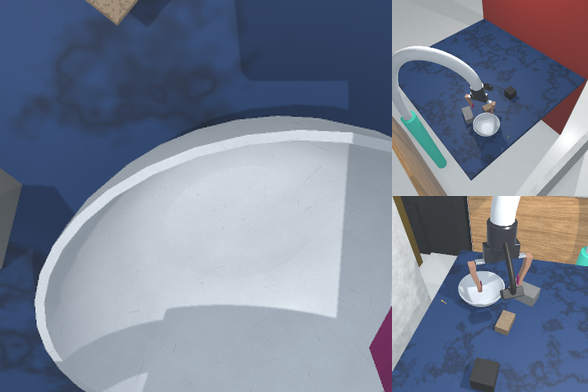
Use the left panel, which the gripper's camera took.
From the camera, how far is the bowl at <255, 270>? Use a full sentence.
The bowl at <255, 270> appears at a camera distance of 23.3 cm.

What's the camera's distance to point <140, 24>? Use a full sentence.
From the lens, point <140, 24> is about 16.3 cm away.

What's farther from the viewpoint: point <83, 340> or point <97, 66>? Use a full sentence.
Given point <83, 340> and point <97, 66>, the farther one from the lens is point <83, 340>.

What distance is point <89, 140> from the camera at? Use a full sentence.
As far as I can tell, point <89, 140> is 18.7 cm from the camera.

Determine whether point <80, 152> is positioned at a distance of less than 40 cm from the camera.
Yes

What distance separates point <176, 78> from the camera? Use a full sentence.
The camera sees point <176, 78> at a depth of 17.5 cm.

